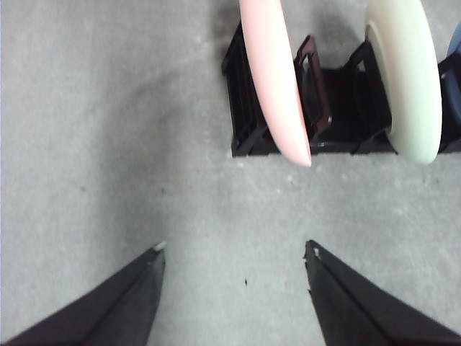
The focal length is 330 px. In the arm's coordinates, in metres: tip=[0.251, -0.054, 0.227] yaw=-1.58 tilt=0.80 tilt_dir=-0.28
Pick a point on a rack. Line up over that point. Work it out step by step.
Rack: at (248, 108)
Spot straight below the gripper: (179, 290)
Error right in the picture ~ 0.049 m
Error up in the picture ~ 0.163 m
Picture right, in the arm's axes = (cos(yaw), sin(yaw)) = (cos(-1.58), sin(-1.58)) = (-0.009, -1.000)
Picture up, in the arm's axes = (-sin(yaw), cos(yaw)) = (1.000, -0.009)
Move = error right * picture right + error up * picture up = 0.049 * (-0.009, -1.000) + 0.163 * (1.000, -0.009) = (0.163, -0.050) m
Target = tip + move = (0.251, -0.054) + (0.163, -0.050) = (0.414, -0.104) m
Distance to move = sqrt(0.163**2 + (-0.050)**2) = 0.170 m
Lined up before moving (within 0.02 m)? 0.170 >= 0.02, so no
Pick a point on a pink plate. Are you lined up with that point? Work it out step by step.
Pink plate: at (274, 80)
Spot straight below the gripper: (179, 290)
Error right in the picture ~ 0.043 m
Error up in the picture ~ 0.132 m
Picture right, in the arm's axes = (cos(yaw), sin(yaw)) = (cos(-1.58), sin(-1.58)) = (-0.009, -1.000)
Picture up, in the arm's axes = (-sin(yaw), cos(yaw)) = (1.000, -0.009)
Move = error right * picture right + error up * picture up = 0.043 * (-0.009, -1.000) + 0.132 * (1.000, -0.009) = (0.132, -0.044) m
Target = tip + move = (0.251, -0.054) + (0.132, -0.044) = (0.383, -0.098) m
Distance to move = sqrt(0.132**2 + (-0.044)**2) = 0.139 m
Lined up (within 0.02 m)? 0.139 >= 0.02, so no
